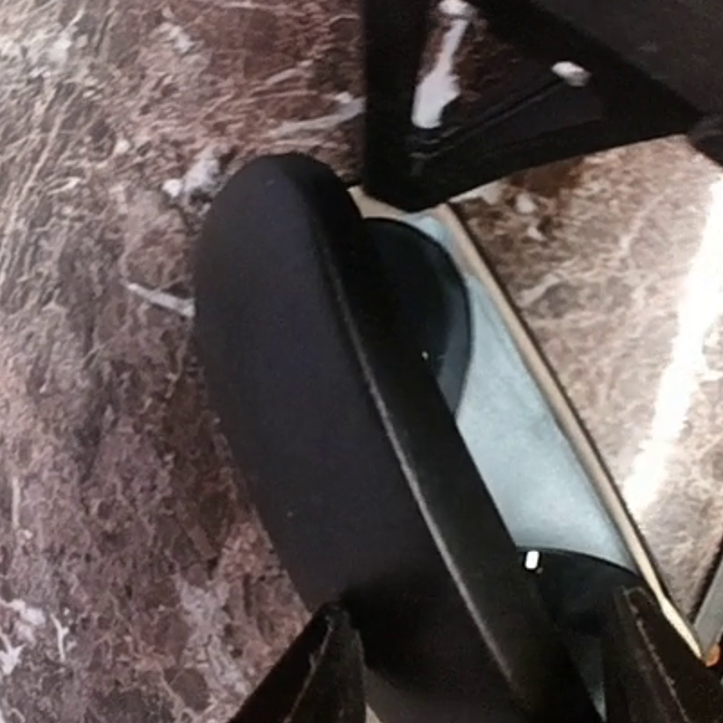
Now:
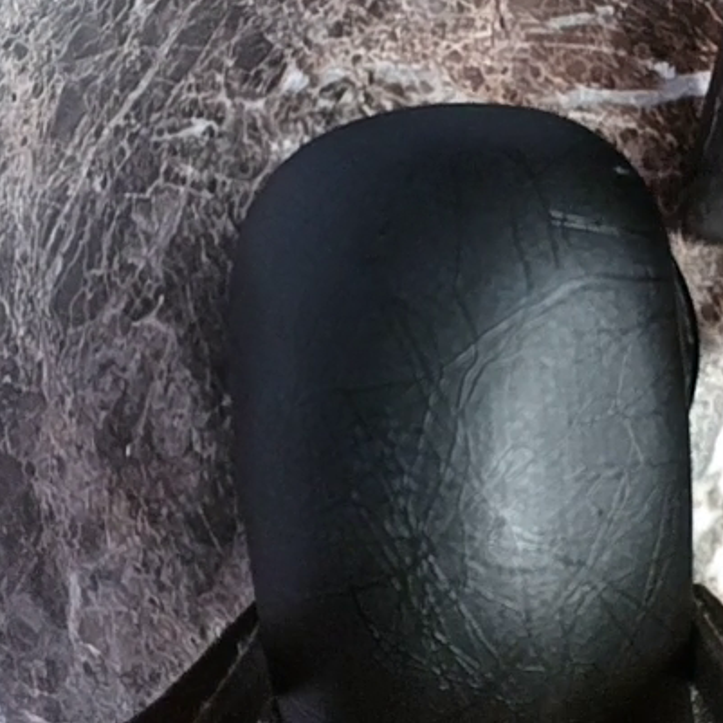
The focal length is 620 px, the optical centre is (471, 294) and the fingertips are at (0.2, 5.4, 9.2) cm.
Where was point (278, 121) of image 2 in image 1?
[114, 174]
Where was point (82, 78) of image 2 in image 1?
[9, 157]
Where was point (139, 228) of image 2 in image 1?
[44, 249]
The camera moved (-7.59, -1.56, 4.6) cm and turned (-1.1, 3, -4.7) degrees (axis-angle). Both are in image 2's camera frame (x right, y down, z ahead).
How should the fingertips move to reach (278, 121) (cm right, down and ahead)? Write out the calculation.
Same point in image 1: (114, 174)
Lens distortion: too large to triangulate
Depth by eye ≈ 11.0 cm
Right of the camera ≈ -3.6 cm
Down from the camera ≈ -3.3 cm
From the fingertips = (right, down, depth) - fingertips = (-3.6, -3.3, 11.0) - (0.2, 5.4, 9.2) = (-3.8, -8.7, 1.8) cm
Is that point where the fingertips would close? no
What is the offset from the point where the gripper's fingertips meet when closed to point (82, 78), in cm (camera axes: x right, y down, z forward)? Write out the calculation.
Same point in image 1: (9, 157)
Lens distortion: too large to triangulate
Depth by eye ≈ 11.0 cm
Right of the camera ≈ -8.4 cm
Down from the camera ≈ -4.7 cm
From the fingertips = (right, down, depth) - fingertips = (-8.4, -4.7, 11.0) - (0.2, 5.4, 9.2) = (-8.6, -10.1, 1.8) cm
Is that point where the fingertips would close? no
